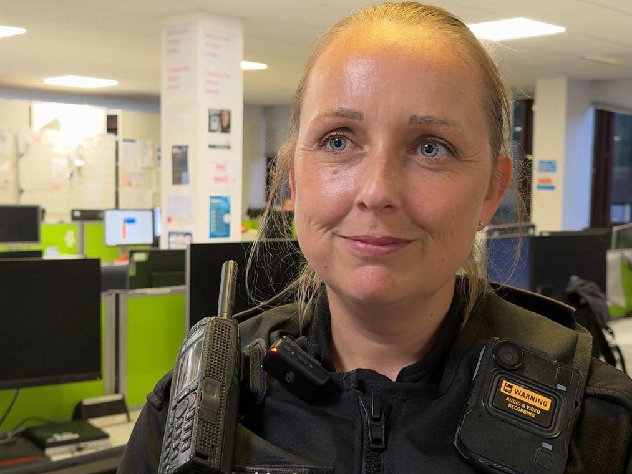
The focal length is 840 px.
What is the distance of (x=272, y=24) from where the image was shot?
657cm

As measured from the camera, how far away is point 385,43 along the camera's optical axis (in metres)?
0.85

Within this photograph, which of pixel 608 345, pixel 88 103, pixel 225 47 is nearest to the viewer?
pixel 608 345

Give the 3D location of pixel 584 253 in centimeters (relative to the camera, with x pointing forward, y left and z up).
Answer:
(435, -136, -9)

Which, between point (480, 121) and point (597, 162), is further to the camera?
point (597, 162)

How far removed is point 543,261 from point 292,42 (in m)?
4.00

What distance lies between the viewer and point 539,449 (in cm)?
80

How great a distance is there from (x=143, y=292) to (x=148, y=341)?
16 centimetres

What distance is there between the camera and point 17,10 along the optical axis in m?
6.08

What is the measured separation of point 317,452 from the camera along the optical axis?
0.84 m

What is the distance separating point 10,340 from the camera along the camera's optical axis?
224cm

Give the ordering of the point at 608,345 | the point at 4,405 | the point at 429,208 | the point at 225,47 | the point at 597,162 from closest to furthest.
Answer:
1. the point at 429,208
2. the point at 4,405
3. the point at 608,345
4. the point at 225,47
5. the point at 597,162

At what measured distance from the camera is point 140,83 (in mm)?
10780

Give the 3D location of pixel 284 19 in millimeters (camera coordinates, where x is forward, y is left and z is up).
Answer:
(6357, 242, 1626)

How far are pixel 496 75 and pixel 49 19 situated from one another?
6.10 m

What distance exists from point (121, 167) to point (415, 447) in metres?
11.2

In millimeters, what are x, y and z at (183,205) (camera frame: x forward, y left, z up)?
(6283, 991, 235)

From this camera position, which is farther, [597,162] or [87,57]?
[597,162]

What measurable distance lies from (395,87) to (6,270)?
1.69 metres

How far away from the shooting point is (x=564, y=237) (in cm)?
421

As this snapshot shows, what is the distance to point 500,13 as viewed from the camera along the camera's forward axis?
19.6 feet

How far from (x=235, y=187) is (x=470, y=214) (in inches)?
224

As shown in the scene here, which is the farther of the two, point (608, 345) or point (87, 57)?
point (87, 57)
